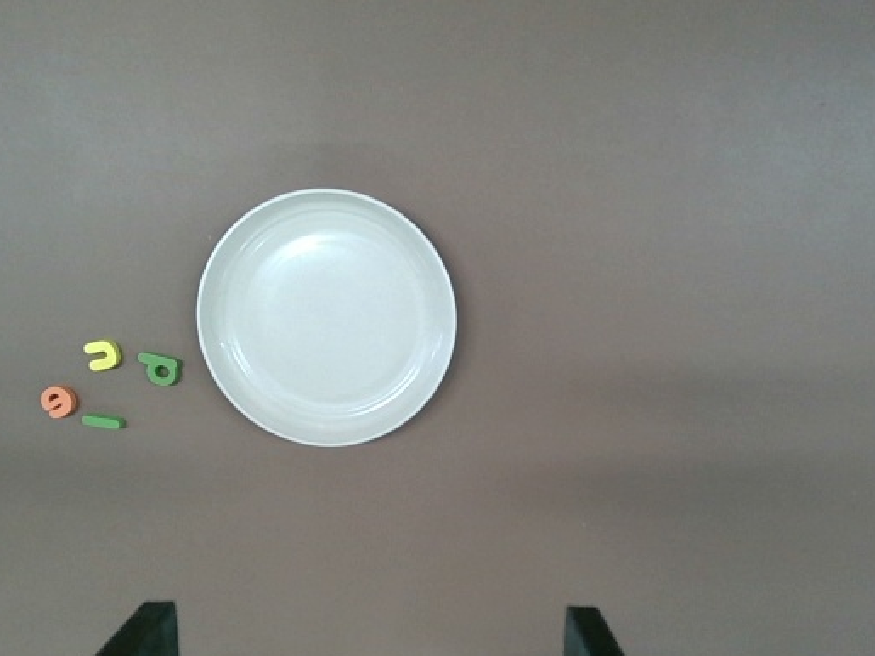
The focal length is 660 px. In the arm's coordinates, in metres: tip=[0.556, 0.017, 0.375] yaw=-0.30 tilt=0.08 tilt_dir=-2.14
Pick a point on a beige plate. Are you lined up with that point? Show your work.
Beige plate: pixel (327, 316)
Going straight down, the gripper lands at: (412, 366)
Offset right in the picture: about -0.068 m
Offset up in the picture: about 0.040 m
Picture right, in the arm's axes = (cos(yaw), sin(yaw)) = (cos(-0.30), sin(-0.30)) = (0.955, -0.296)
Picture up, in the arm's axes = (-sin(yaw), cos(yaw)) = (0.296, 0.955)
Move = offset right * picture right + offset up * picture up = -0.068 * (0.955, -0.296) + 0.040 * (0.296, 0.955) = (-0.053, 0.058) m
New position = tip + move = (0.556, 0.017) + (-0.053, 0.058) = (0.503, 0.075) m
Distance to move = sqrt((-0.053)^2 + 0.058^2) = 0.079 m
Lined up (within 0.02 m)? 0.079 >= 0.02, so no
